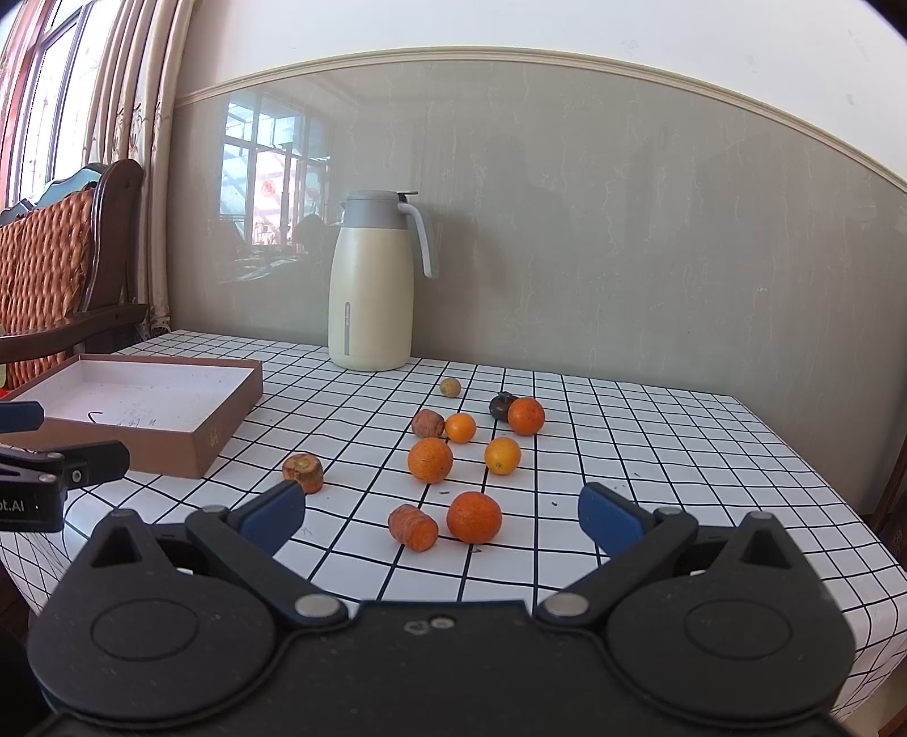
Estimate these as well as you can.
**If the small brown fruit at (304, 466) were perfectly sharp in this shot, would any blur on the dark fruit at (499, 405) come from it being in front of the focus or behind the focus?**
Behind the focus.

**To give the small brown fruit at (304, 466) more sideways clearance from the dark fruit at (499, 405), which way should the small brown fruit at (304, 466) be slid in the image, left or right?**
Left.

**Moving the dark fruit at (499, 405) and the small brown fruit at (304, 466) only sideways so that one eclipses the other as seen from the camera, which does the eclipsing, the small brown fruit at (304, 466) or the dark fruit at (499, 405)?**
The small brown fruit.

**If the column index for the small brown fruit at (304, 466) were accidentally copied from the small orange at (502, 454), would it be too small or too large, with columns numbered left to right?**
Too large.

